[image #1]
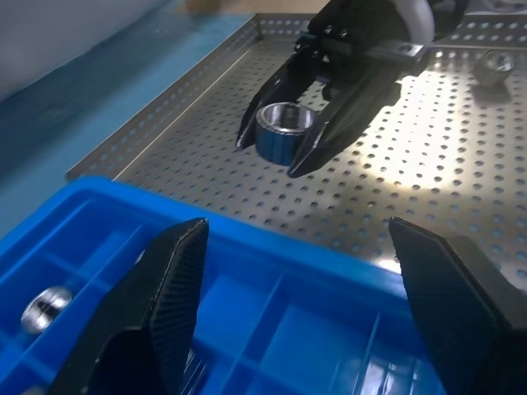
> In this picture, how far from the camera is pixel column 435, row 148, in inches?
11.9
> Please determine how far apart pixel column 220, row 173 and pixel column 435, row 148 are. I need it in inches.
8.1
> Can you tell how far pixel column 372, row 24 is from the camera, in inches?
6.8
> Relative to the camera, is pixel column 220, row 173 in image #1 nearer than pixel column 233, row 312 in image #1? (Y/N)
N.
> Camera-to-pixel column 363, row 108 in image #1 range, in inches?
6.6
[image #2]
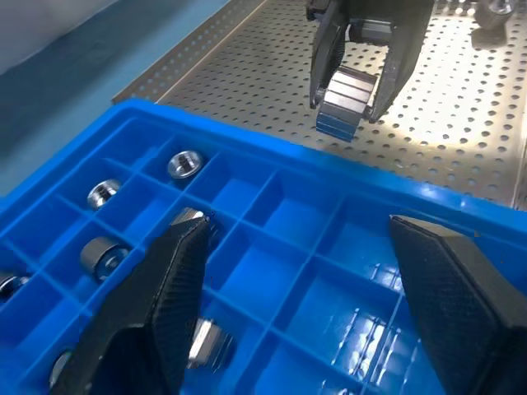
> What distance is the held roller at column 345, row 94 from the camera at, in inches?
6.8
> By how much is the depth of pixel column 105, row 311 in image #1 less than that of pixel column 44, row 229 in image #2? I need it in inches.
8.2
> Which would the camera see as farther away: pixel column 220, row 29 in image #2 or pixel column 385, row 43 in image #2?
pixel column 220, row 29 in image #2
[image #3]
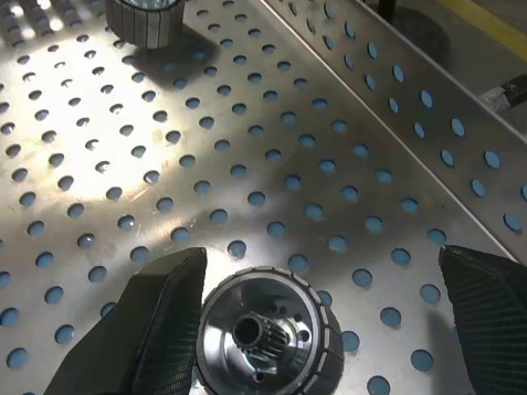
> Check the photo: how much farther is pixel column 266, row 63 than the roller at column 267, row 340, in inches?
3.4
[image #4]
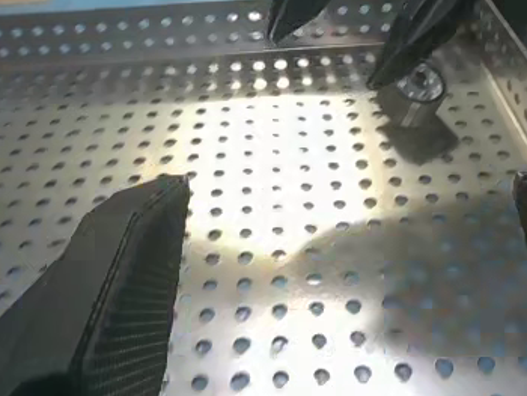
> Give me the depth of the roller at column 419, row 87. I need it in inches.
12.4
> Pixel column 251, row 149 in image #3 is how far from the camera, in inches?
6.5
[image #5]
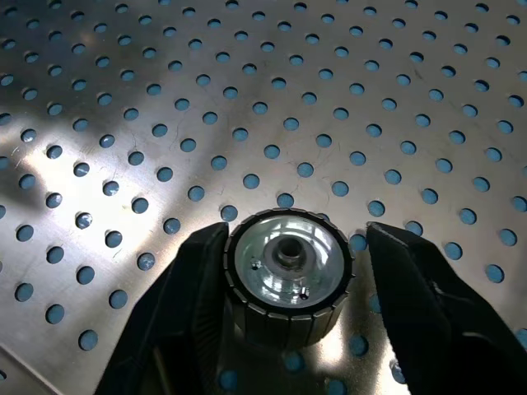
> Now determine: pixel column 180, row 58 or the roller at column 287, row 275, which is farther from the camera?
pixel column 180, row 58
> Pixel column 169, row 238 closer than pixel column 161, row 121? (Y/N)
Y.
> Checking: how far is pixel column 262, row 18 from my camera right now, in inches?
6.5
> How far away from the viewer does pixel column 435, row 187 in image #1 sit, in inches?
10.6
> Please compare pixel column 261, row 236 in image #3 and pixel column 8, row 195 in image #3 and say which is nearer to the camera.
pixel column 261, row 236 in image #3
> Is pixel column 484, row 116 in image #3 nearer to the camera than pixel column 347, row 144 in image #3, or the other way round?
pixel column 484, row 116 in image #3
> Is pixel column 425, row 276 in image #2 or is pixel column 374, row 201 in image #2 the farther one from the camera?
pixel column 374, row 201 in image #2
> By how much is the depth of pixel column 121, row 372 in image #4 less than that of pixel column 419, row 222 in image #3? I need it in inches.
2.7
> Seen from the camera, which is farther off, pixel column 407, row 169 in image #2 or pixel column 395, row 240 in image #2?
pixel column 407, row 169 in image #2
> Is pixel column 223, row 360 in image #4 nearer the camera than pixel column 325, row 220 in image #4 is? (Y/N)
Y.
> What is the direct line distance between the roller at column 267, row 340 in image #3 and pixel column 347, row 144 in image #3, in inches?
3.3
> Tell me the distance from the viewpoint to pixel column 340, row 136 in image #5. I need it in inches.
5.3
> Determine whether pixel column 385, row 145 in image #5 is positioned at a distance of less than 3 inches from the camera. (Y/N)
N.
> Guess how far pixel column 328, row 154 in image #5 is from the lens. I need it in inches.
5.2
